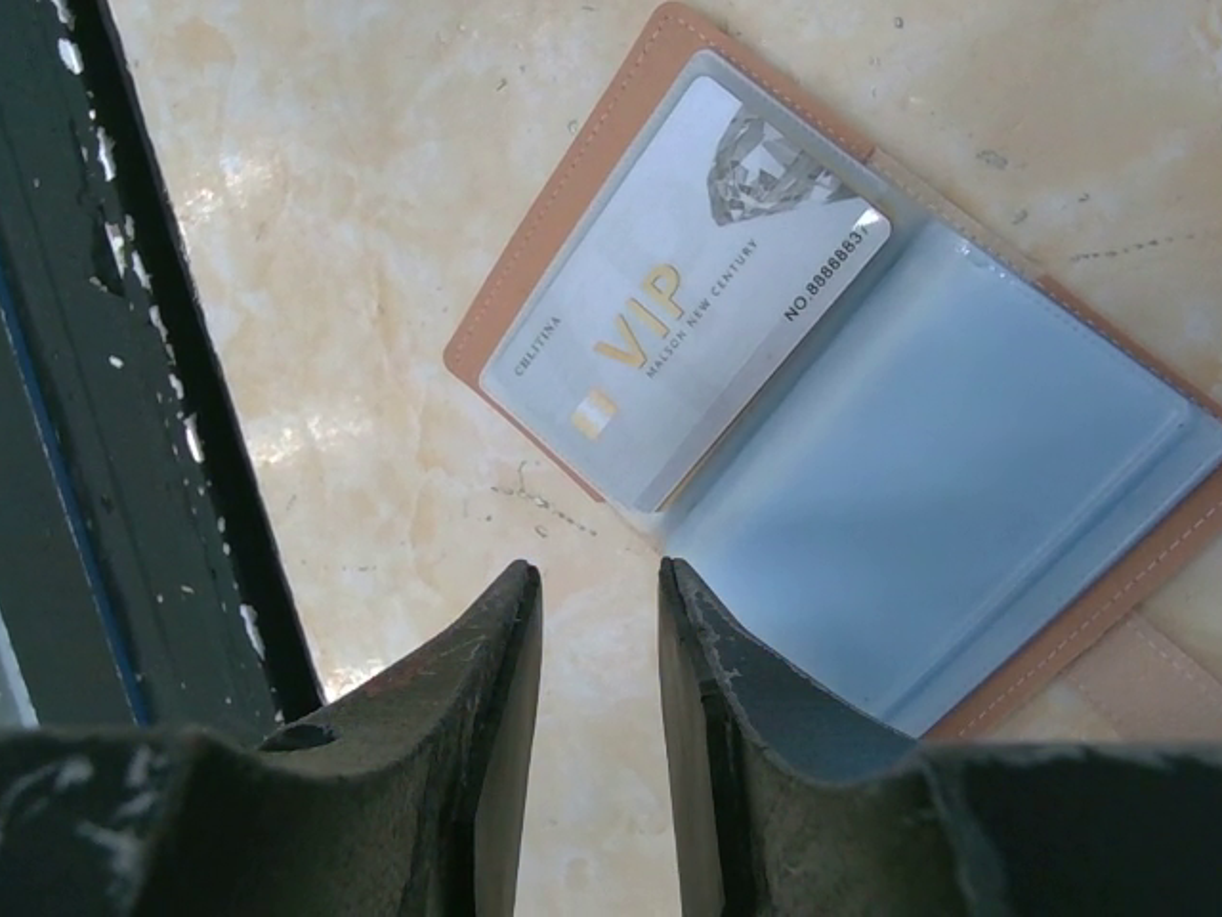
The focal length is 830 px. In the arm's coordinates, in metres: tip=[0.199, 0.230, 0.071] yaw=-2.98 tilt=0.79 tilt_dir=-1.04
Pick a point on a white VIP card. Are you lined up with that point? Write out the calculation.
White VIP card: pixel (730, 237)
Going straight down, the gripper lands at: (677, 521)
Gap right in the picture ≈ 0.013 m
Gap up in the picture ≈ 0.065 m
Picture right, in the arm's axes = (cos(yaw), sin(yaw)) = (cos(-2.98), sin(-2.98)) = (-0.987, -0.161)
Picture up, in the arm's axes = (-sin(yaw), cos(yaw)) = (0.161, -0.987)
Move = gap right × picture right + gap up × picture up = 0.013 × (-0.987, -0.161) + 0.065 × (0.161, -0.987) = (-0.002, -0.066) m
Goal = tip + move = (0.199, 0.230) + (-0.002, -0.066) = (0.197, 0.164) m
Length of the move = √((-0.002)² + (-0.066)²) = 0.066 m
Lined up (within 0.02 m)? 0.066 ≥ 0.02, so no
